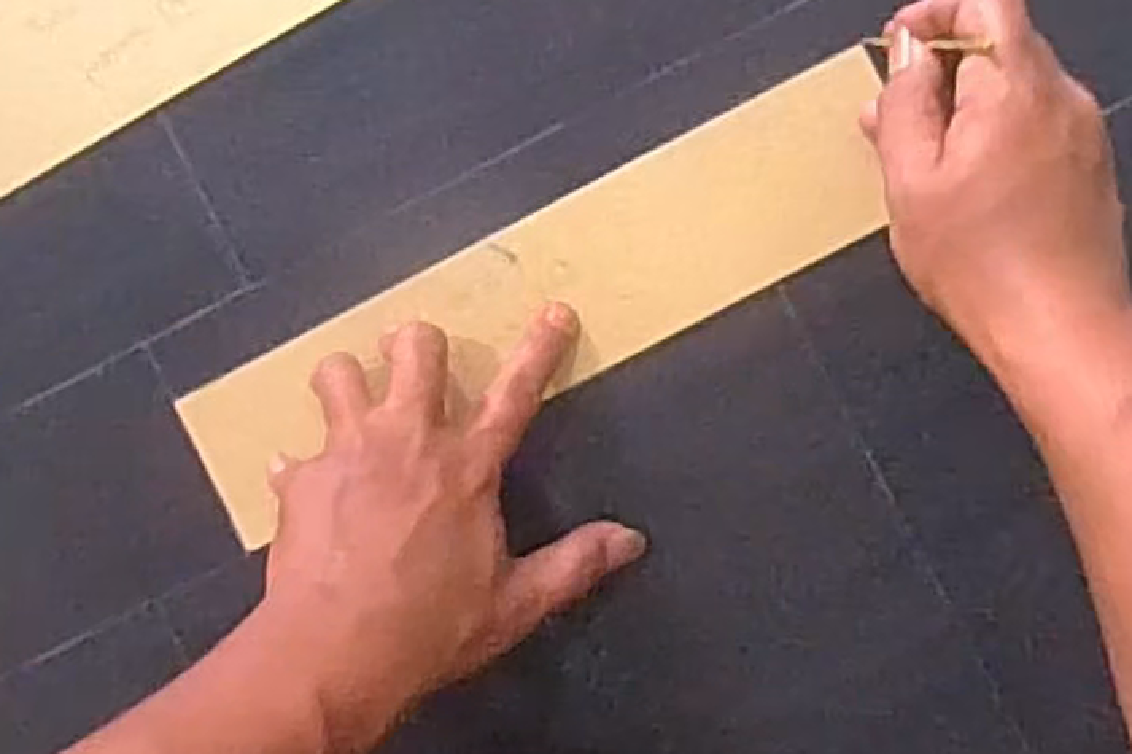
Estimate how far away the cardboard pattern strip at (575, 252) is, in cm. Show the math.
Edges: (210, 477), (868, 139)
Actual size ≈ 30.3 cm
Size in pixels = √((868 − 210)² + (477 − 139)²) = 740 px
Focal length ≈ 1210 px
Distance from the camera = focal length × actual size ÷ size in pixels = 1210 × 30.3 ÷ 740 = 49.5 cm
